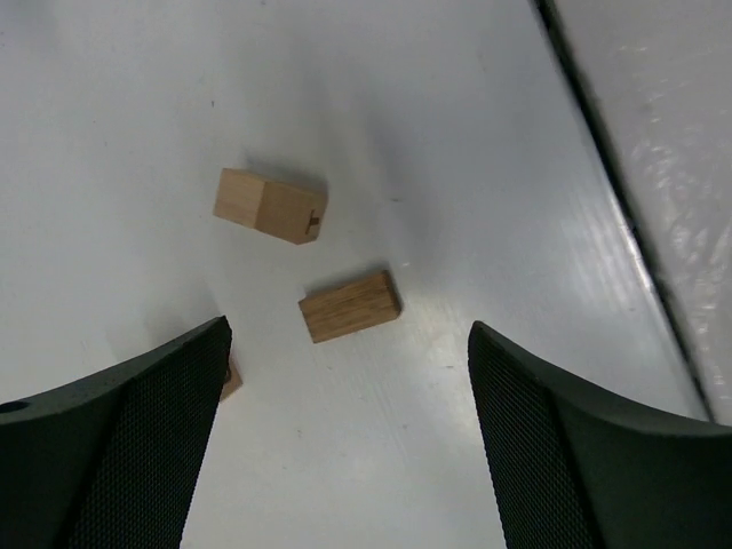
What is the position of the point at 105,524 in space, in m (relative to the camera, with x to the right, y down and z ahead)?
(-0.048, 0.046, 0.082)

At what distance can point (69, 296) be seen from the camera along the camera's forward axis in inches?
13.66

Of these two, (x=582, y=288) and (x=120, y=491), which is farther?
(x=582, y=288)

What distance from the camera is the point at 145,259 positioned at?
324mm

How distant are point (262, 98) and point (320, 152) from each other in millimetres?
51

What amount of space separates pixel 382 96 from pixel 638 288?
0.183 m

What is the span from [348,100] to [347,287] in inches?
4.45

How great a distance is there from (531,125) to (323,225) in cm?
13.6

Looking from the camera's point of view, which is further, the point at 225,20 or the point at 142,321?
the point at 142,321

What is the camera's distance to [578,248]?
0.830ft

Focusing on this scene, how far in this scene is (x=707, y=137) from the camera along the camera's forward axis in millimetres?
224

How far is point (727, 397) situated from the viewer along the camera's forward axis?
24.4 cm

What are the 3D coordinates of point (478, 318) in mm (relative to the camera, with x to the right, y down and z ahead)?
(70, 25, 274)

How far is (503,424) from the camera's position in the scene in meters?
0.112

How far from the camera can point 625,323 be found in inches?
9.99

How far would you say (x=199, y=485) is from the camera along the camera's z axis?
0.350 meters

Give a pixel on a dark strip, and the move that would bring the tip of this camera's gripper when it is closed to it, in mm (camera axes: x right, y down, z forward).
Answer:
[612,172], offset (141, -75, 92)

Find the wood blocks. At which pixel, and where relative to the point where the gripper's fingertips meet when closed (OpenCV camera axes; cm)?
(348, 307), offset (-0.4, 0.1, 12.9)

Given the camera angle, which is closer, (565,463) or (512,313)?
(565,463)
